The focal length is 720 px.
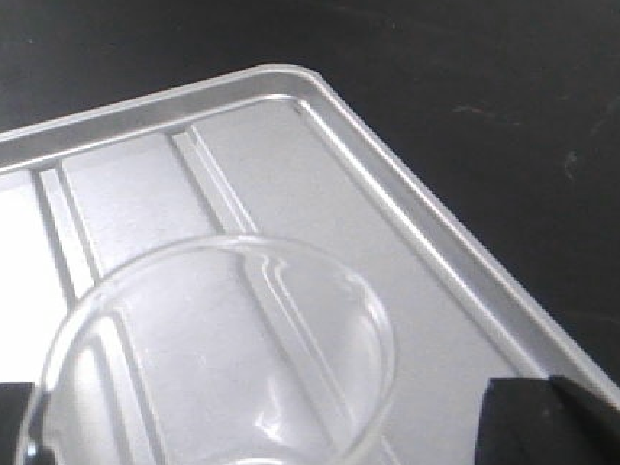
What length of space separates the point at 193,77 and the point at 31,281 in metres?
0.121

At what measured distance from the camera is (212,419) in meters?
0.168

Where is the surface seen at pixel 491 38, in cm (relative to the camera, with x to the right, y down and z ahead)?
(7.7, -8.3, 31.0)

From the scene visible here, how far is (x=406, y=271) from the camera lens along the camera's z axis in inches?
7.84

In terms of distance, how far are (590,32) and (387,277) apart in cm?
18.2

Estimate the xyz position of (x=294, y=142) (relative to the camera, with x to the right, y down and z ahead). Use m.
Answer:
(-0.005, -0.031, 0.245)

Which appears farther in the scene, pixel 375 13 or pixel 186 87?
pixel 375 13

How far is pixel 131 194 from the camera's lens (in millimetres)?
224

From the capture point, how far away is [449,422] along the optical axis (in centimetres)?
16.4

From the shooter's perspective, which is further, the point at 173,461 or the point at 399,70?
the point at 399,70

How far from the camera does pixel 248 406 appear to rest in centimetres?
17.3

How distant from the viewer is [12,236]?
208 mm

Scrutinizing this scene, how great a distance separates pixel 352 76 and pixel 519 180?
0.084 metres

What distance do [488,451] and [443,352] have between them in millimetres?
75

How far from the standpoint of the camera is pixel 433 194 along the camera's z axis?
0.221m

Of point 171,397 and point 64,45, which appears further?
point 64,45

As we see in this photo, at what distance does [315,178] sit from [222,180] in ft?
0.098

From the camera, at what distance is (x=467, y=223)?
0.221 metres

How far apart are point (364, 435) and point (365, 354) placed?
0.025m

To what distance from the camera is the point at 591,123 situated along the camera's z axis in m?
0.261

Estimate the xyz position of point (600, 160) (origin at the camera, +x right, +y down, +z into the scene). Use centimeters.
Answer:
(9.7, -2.4, 24.5)

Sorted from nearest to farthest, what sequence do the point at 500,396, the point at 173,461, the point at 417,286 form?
the point at 500,396
the point at 173,461
the point at 417,286

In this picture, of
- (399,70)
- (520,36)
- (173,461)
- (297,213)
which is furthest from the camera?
(520,36)
